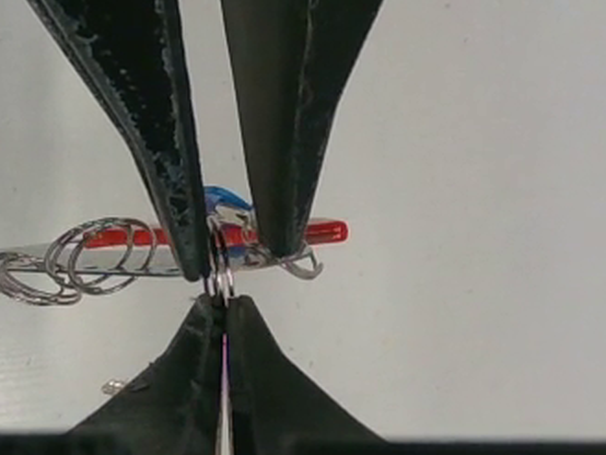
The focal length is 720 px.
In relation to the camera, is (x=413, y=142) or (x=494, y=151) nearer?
(x=413, y=142)

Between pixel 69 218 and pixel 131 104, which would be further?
pixel 69 218

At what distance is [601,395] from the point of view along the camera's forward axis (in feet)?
1.883

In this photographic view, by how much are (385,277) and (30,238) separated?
226mm

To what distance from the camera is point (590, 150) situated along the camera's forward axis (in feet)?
1.865

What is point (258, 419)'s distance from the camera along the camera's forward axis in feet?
0.271

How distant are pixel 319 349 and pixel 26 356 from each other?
176 millimetres

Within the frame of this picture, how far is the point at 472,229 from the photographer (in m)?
0.509

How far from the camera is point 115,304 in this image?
38.3 centimetres

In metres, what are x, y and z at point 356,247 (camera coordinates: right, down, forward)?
(0.033, 0.013, 0.461)

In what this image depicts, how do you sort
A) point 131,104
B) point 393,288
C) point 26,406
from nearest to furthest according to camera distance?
point 131,104
point 26,406
point 393,288

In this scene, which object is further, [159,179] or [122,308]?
[122,308]

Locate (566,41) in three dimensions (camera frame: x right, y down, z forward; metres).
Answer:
(0.196, -0.140, 0.556)

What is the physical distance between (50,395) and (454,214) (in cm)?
28.7

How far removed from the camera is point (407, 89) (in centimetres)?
48.1

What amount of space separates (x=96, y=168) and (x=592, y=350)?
0.402 metres

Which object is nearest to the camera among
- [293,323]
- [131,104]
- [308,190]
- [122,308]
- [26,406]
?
[131,104]

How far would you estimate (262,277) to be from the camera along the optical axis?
428mm

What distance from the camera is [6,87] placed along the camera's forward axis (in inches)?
13.94

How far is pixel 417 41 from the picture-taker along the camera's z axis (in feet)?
1.593

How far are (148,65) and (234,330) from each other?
0.046m

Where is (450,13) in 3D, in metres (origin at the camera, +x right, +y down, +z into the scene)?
(0.100, -0.146, 0.500)

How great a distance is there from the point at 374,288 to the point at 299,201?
343mm
